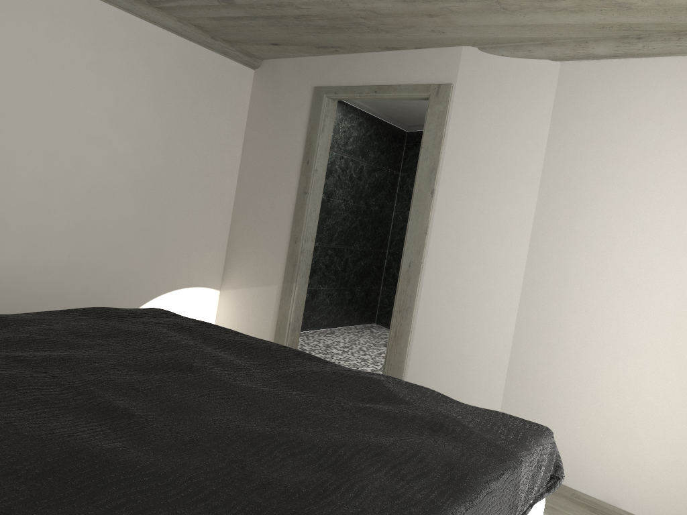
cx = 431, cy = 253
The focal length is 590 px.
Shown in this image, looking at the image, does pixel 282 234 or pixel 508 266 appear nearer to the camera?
pixel 508 266

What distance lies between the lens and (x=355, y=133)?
7.30m

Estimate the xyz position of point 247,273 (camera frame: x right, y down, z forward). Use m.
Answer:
(-1.73, 0.20, 5.52)

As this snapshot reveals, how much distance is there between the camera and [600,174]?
3682 mm

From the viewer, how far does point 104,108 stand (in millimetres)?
4429

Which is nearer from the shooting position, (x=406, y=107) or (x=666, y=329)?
(x=666, y=329)

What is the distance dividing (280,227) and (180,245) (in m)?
0.90

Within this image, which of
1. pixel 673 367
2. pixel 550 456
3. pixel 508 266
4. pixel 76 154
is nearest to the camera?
pixel 550 456

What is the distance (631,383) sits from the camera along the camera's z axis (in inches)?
137

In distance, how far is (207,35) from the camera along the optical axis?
16.4ft

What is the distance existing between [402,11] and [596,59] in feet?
4.19

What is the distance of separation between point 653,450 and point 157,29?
474cm

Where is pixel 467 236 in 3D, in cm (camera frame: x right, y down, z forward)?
(25, -12, 415)

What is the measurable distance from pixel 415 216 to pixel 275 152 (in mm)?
1808

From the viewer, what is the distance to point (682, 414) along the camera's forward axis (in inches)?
130

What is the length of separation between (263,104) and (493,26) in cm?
268

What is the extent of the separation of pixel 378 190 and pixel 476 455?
21.2 feet

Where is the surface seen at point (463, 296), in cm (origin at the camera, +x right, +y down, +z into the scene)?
(23, 30, 413)

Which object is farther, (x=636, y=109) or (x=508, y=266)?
(x=508, y=266)

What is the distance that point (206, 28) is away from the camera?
4.88m

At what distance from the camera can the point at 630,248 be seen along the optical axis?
3537 mm

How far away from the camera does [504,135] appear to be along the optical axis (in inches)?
160

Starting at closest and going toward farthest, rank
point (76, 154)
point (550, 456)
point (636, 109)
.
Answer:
point (550, 456) < point (636, 109) < point (76, 154)
